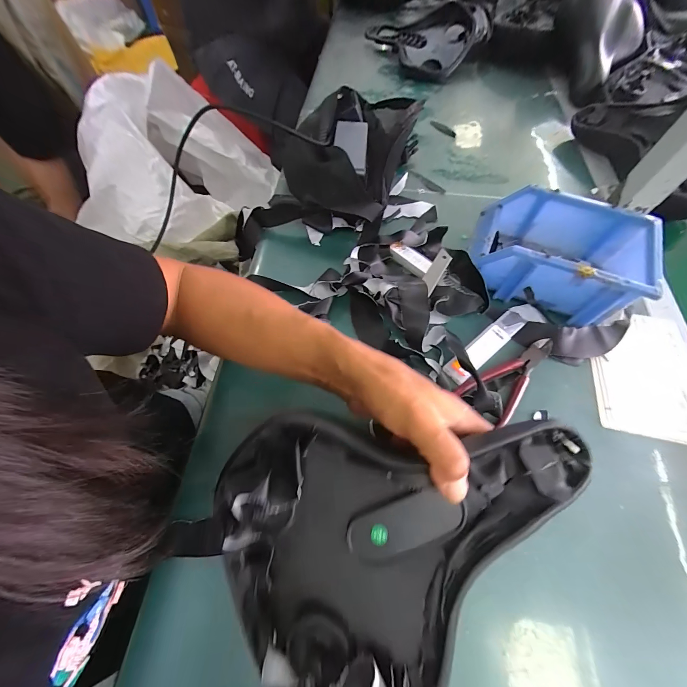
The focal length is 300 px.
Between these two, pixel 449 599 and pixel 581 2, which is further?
pixel 581 2

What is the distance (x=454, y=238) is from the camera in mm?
425

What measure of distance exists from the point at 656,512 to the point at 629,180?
0.427 meters

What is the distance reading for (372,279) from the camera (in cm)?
37.2

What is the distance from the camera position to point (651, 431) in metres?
0.306

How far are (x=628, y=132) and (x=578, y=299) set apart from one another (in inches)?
15.24

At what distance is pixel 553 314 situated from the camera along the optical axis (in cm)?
36.9

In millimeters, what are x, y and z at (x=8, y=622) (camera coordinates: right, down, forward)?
(-155, 129, 140)

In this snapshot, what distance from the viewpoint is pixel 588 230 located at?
14.79 inches

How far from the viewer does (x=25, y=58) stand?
0.960 meters

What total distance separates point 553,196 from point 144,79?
127.5 cm

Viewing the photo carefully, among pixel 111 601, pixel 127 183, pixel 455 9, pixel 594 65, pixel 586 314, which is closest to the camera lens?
pixel 111 601

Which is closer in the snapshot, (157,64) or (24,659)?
(24,659)

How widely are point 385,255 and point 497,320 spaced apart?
158mm

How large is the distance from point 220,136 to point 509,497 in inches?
52.33

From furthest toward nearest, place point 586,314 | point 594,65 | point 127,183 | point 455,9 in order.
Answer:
1. point 127,183
2. point 455,9
3. point 594,65
4. point 586,314

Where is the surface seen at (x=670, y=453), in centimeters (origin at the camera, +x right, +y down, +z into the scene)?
(31.8, 10.7, 29.5)

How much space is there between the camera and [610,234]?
14.45 inches

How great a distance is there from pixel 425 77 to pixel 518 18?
0.770ft

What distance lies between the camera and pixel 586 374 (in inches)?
13.03

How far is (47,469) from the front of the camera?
0.143m

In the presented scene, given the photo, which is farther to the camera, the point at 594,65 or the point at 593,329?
the point at 594,65

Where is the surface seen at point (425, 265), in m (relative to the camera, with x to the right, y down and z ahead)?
(0.104, -0.100, 0.388)
